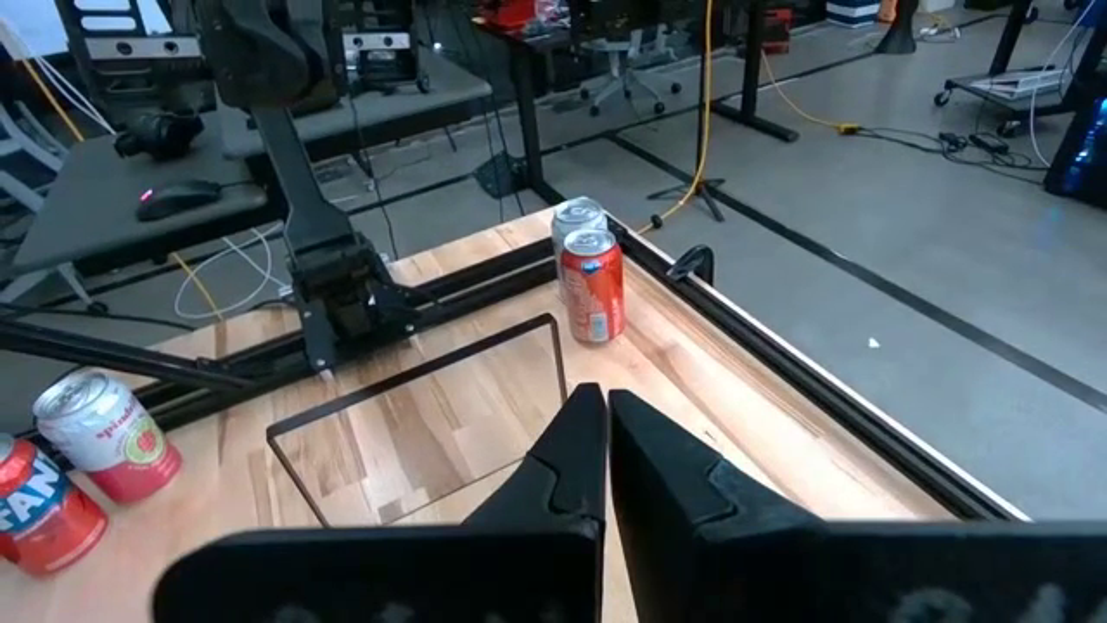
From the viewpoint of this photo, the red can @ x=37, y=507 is 44.8 centimetres away.
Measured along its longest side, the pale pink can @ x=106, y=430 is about 13.1 centimetres.
